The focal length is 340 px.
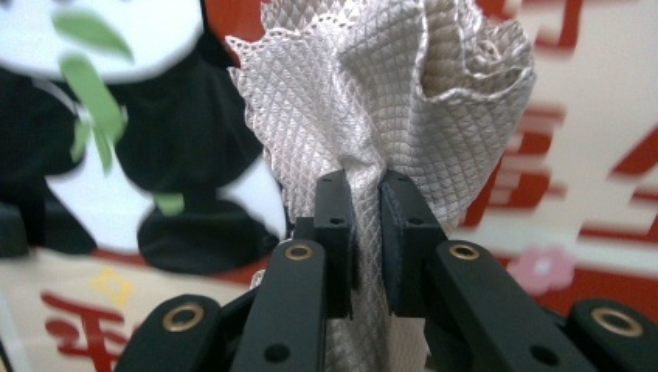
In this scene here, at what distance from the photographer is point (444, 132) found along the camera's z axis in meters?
0.09

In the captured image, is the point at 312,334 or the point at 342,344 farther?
the point at 342,344

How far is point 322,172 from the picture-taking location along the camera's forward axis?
9.9 cm

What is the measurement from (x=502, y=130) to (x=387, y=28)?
4.0 centimetres

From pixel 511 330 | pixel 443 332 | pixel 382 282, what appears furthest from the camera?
pixel 382 282

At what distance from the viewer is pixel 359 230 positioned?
9.0cm

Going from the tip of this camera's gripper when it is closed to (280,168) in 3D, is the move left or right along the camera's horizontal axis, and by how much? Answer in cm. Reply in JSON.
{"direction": "left", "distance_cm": 2.3}

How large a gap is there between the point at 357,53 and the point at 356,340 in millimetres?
79

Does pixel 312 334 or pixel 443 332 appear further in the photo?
pixel 443 332

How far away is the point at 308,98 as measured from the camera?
0.318 ft

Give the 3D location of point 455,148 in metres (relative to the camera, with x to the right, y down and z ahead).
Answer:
(0.034, -0.010, 0.089)

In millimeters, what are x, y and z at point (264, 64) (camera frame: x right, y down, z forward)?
(-18, -35, 97)

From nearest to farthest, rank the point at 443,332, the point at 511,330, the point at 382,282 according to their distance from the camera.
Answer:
the point at 511,330, the point at 443,332, the point at 382,282

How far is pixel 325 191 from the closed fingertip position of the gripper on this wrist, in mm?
28

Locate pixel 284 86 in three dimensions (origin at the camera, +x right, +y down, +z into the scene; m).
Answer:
(-0.013, -0.029, 0.097)

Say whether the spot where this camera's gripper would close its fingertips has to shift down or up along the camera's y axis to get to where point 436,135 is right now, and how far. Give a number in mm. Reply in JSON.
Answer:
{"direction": "up", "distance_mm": 20}

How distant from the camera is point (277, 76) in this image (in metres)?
0.10

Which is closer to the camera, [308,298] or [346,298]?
[308,298]

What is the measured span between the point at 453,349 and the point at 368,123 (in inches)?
2.26

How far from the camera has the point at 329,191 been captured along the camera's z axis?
87 millimetres

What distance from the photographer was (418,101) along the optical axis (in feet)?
0.28

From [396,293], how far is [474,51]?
6.1cm

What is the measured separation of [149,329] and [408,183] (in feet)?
0.21

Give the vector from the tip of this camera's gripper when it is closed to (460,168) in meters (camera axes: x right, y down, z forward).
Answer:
(0.027, -0.011, -0.020)

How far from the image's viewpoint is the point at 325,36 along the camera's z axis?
0.09 m

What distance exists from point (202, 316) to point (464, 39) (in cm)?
8.3

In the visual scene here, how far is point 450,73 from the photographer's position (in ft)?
0.27
